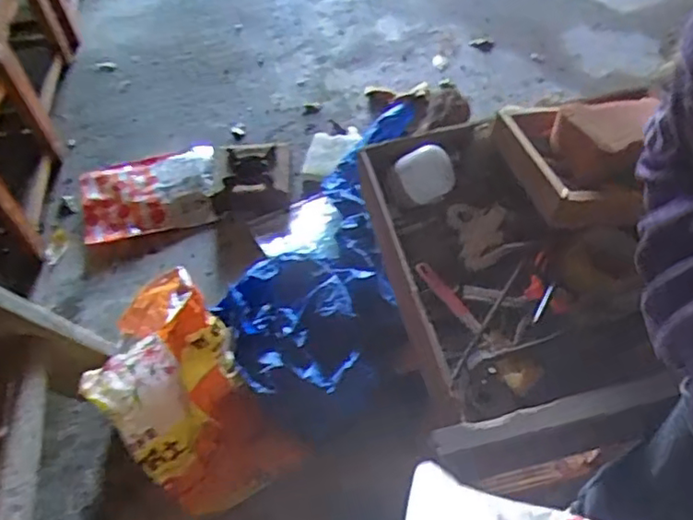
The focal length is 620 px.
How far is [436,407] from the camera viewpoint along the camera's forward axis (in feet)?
4.001

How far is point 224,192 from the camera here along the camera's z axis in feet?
4.948

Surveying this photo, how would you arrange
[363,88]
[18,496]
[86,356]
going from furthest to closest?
[363,88] → [86,356] → [18,496]

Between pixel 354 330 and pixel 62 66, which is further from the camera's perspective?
pixel 62 66

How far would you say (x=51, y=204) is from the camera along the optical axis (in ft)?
5.255

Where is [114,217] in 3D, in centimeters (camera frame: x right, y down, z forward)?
(-57.6, -10.6, 154.8)

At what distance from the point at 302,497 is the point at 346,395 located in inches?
7.95

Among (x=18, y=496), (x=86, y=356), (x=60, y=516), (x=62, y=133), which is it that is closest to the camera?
(x=18, y=496)

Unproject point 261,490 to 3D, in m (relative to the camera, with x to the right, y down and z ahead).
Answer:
(-0.157, 0.423, 1.146)

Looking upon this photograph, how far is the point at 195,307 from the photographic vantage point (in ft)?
3.375

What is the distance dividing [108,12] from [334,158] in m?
1.008

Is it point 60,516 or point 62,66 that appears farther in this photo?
point 62,66

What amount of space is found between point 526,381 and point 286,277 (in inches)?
23.78

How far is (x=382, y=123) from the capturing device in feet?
5.595

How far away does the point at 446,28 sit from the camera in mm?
2100

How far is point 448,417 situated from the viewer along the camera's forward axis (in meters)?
1.217

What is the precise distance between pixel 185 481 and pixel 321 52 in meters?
1.423

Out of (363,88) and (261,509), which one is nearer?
(261,509)

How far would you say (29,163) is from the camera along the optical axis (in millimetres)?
1589

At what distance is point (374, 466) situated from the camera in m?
1.201

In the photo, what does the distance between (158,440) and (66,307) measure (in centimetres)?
57.0

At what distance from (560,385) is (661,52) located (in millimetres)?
1568

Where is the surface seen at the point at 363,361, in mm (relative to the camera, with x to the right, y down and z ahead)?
(32, 192, 1173)
